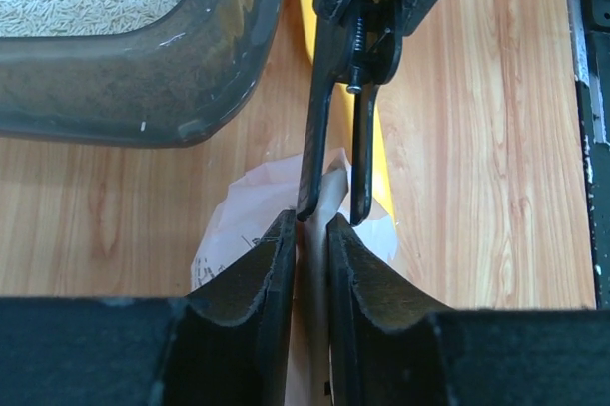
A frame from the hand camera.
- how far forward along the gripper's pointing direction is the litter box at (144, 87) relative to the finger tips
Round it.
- 3 in forward.
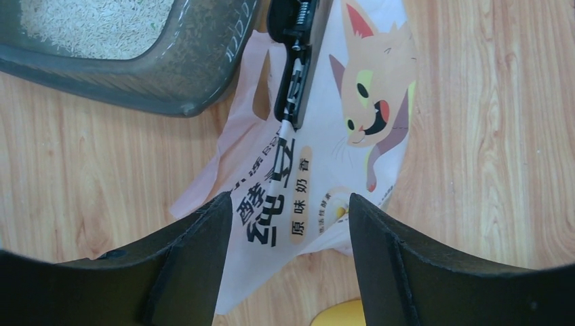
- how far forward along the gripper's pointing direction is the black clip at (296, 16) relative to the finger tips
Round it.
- 2 in forward.
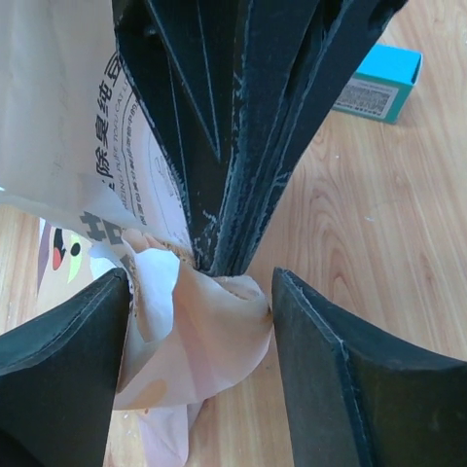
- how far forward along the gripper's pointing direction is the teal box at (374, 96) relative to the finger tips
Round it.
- 9 in forward.
